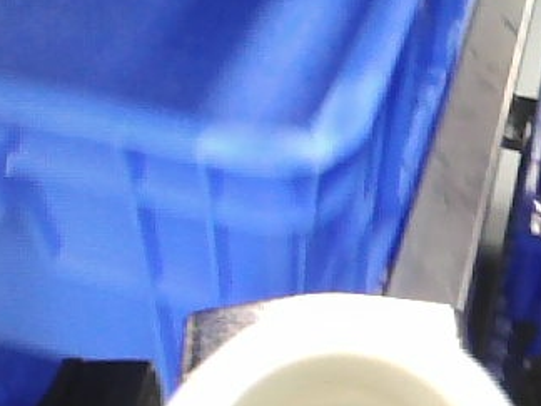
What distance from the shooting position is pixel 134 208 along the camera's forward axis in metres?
0.265

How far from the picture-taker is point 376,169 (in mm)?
326

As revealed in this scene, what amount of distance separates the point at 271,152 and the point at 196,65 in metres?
0.323

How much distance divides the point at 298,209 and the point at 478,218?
0.206 metres

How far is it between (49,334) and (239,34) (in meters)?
0.278

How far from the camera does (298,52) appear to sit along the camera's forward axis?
0.553 meters

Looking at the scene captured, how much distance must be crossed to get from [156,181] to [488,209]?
234 mm

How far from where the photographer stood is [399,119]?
37.2 centimetres

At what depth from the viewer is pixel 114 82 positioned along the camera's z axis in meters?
0.538

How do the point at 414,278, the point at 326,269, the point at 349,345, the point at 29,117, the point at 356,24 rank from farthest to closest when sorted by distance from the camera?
the point at 356,24 > the point at 414,278 > the point at 326,269 > the point at 29,117 > the point at 349,345

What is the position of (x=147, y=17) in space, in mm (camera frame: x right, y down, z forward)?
(-85, -130, 583)

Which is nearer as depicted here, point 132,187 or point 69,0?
point 132,187

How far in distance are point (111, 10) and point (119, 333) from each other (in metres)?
0.316

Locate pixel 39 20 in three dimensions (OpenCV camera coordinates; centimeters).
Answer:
(-15.8, -12.5, 58.0)

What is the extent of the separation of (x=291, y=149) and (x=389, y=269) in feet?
0.606

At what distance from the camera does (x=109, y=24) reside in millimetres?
578

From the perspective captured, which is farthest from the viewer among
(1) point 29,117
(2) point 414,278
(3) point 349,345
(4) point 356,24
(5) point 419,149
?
(4) point 356,24

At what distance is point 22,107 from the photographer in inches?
9.81

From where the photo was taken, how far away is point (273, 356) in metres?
0.098

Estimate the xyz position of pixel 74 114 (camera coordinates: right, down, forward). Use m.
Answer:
(-0.057, -0.026, 0.245)

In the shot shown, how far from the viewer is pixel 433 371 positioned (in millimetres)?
96

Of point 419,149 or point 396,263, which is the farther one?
point 419,149

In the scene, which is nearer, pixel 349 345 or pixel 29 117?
pixel 349 345
